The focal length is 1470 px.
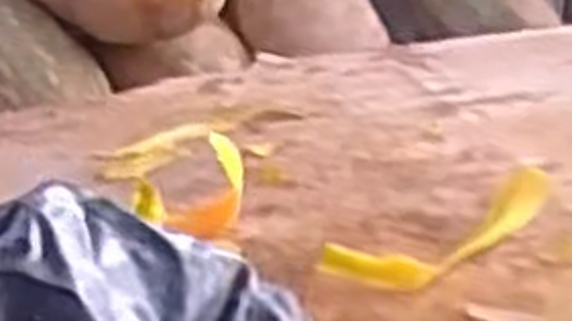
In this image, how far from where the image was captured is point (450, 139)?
932 mm

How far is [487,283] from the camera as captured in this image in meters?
0.762

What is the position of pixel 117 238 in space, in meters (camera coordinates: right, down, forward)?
(-0.035, 0.016, 0.301)

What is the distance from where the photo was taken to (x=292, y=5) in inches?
52.05

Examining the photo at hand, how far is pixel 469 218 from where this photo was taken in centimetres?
82.6

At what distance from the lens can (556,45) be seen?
1.108 metres

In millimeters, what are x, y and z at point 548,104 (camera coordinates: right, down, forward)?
(171, -37, 979)

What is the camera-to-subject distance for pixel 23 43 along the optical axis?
122.0 centimetres

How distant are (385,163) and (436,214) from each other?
8.4cm

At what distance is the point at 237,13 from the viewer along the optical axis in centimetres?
134.7

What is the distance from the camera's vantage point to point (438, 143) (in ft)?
3.046

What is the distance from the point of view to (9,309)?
27.0cm

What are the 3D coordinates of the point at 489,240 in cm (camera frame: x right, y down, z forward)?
(10.7, 4.2, 79.3)
